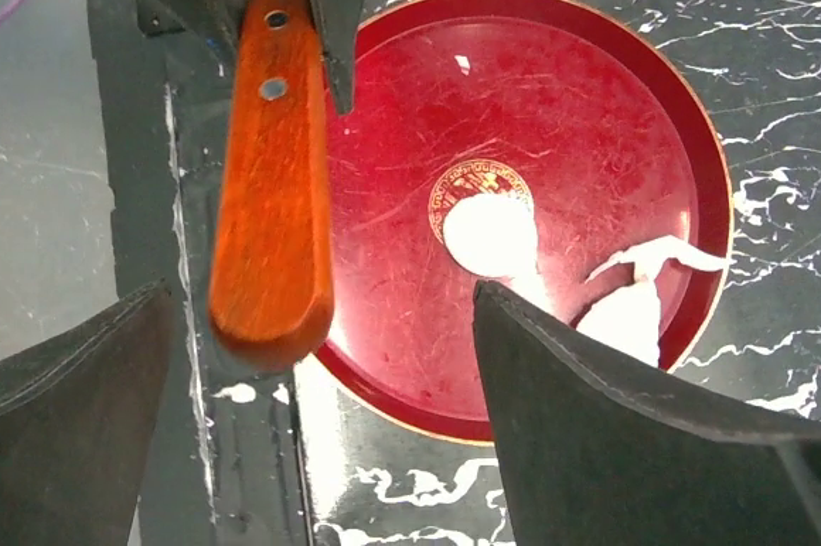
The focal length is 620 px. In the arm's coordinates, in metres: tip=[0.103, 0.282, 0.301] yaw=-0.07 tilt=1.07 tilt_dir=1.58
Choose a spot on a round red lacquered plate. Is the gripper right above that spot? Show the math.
Round red lacquered plate: pixel (518, 99)
Going straight down, the gripper lands at: (298, 285)
Offset right in the image ≈ 0.105 m
Offset up in the image ≈ 0.146 m
Image right, in the arm's axes = (cos(yaw), sin(yaw)) = (cos(-0.07), sin(-0.07)) = (0.998, -0.070)
Image up, in the arm's axes = (-sin(yaw), cos(yaw)) = (0.070, 0.998)
Move = offset right × image right + offset up × image up = 0.105 × (0.998, -0.070) + 0.146 × (0.070, 0.998) = (0.115, 0.138) m
Target = tip + move = (0.103, 0.282) + (0.115, 0.138) = (0.218, 0.420) m
Length of the move = √(0.115² + 0.138²) = 0.180 m
Lined up (within 0.02 m)? 0.180 ≥ 0.02, so no
